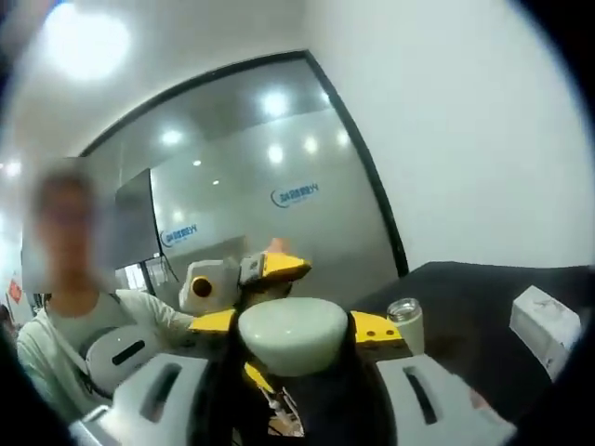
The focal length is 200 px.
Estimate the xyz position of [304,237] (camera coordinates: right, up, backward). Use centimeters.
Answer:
(4.3, -7.3, -95.0)

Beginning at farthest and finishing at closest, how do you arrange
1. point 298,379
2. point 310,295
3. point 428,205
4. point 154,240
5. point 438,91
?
point 310,295, point 428,205, point 154,240, point 438,91, point 298,379

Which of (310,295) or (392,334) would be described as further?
(310,295)

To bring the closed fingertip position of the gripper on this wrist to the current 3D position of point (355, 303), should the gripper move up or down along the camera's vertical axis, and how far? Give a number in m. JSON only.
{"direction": "down", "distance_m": 0.259}

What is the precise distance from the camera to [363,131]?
0.948 meters

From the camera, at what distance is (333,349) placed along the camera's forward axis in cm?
7.8

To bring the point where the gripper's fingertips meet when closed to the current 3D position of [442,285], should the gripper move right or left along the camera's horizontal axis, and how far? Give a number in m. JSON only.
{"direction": "right", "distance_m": 0.477}

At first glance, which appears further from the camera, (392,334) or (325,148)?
(325,148)

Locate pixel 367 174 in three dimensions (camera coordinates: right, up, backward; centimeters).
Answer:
(39.4, 26.3, -99.9)

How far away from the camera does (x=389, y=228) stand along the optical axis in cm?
97.8

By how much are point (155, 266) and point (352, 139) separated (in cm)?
131.1

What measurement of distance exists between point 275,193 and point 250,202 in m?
0.130

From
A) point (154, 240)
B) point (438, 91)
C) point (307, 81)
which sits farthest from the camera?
point (307, 81)

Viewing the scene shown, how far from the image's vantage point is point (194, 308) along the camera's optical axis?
0.197 meters

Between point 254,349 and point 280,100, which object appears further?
point 280,100

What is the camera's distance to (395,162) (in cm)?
80.2

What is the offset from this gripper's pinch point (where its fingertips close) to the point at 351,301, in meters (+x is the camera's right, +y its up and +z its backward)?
(0.285, -0.361, -0.815)

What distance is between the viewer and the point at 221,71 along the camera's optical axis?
39.42 inches

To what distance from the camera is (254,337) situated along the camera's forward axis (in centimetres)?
7.7

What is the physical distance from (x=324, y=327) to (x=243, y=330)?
0.039 metres

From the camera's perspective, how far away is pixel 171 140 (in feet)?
3.077

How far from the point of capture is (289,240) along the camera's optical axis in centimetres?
94.4

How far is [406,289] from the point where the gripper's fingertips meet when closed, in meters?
0.652

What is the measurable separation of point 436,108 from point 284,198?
783 mm

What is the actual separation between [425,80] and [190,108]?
1.264m

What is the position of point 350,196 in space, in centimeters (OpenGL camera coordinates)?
(28.7, 13.4, -98.3)

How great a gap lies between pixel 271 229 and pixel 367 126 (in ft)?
2.393
